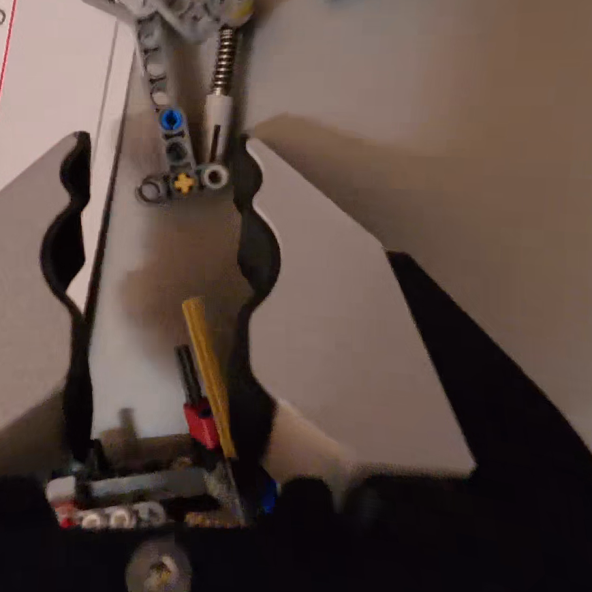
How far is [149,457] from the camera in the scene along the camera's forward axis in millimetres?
171

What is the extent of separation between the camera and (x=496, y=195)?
0.501ft

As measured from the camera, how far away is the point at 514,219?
0.504ft

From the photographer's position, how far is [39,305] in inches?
3.08

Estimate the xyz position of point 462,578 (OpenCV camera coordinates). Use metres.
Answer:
(0.014, 0.026, 0.064)

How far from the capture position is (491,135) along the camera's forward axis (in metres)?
0.15

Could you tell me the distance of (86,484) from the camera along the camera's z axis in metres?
0.15

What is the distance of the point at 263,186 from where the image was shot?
0.11 meters

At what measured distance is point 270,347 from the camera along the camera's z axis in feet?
0.27

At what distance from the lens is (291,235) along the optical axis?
10.1 cm
